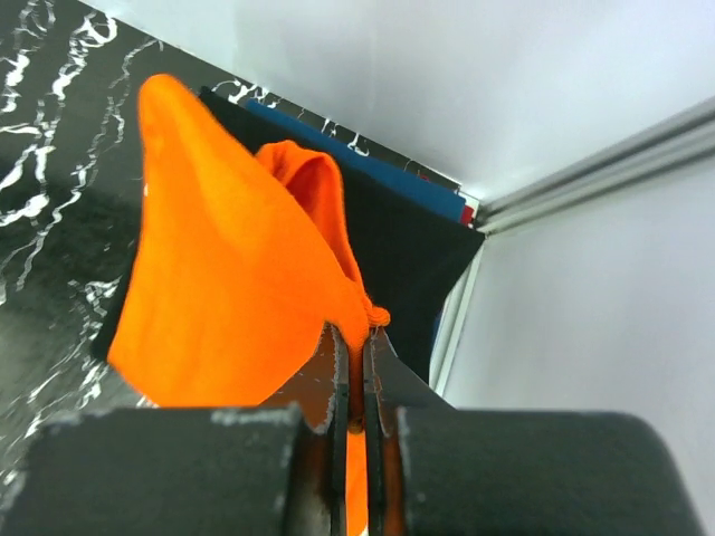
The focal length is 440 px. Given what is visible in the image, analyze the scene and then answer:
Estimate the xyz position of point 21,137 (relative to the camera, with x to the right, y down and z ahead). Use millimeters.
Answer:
(-283, -112, 360)

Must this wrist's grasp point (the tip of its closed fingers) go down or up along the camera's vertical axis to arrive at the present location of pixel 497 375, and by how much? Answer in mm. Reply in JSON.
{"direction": "down", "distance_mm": 76}

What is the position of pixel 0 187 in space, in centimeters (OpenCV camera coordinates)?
(-29.3, -7.0, 35.1)

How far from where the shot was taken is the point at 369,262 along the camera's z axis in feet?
1.14

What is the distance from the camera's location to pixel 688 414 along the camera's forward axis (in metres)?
0.23

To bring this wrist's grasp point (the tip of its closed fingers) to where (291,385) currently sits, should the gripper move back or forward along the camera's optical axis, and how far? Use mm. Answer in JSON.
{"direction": "back", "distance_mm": 59}

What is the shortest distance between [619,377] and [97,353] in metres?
0.38

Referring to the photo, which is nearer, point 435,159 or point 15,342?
point 15,342

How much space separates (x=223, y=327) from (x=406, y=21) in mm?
232

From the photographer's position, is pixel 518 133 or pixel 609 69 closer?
pixel 609 69

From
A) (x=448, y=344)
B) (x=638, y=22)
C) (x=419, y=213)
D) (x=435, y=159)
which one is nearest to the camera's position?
(x=638, y=22)

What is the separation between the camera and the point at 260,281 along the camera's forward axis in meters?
0.17

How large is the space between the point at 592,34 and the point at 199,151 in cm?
23.2

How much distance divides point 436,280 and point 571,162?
0.16 m

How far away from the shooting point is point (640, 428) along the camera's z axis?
0.110ft

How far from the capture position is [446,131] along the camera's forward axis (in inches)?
15.50

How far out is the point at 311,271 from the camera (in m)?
0.14

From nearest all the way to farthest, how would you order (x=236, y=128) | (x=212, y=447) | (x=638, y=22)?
(x=212, y=447), (x=638, y=22), (x=236, y=128)

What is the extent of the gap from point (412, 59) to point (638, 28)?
143 millimetres

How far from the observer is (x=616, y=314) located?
304 mm

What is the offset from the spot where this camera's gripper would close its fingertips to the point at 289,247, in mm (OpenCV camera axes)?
(-23, -28, -1)

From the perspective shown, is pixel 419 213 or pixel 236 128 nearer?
pixel 236 128

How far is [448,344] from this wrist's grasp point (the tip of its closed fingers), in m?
0.37

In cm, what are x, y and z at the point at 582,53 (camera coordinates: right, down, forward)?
(13.5, -13.4, 26.4)

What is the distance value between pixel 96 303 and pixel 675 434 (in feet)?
1.37

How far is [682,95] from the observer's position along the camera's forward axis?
271mm

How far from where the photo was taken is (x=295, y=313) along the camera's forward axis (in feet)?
0.51
